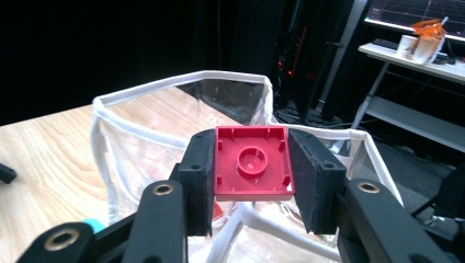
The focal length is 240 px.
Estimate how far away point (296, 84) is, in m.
2.032
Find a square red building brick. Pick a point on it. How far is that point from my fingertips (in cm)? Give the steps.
Where the fingertips would meet: at (251, 145), depth: about 11.2 cm
Square red building brick: at (252, 161), depth: about 10.2 cm
Ahead = object depth - fingertip depth = 10.2 - 11.2 = -1.0 cm
Right of the fingertips: about 0.0 cm
Down from the fingertips: about 0.6 cm
Straight-line distance = sqrt(ahead^2 + right^2 + down^2) = sqrt((-1.0)^2 + 0.0^2 + 0.6^2) = 1.2 cm
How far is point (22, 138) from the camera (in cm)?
44.8
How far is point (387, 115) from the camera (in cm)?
172.2
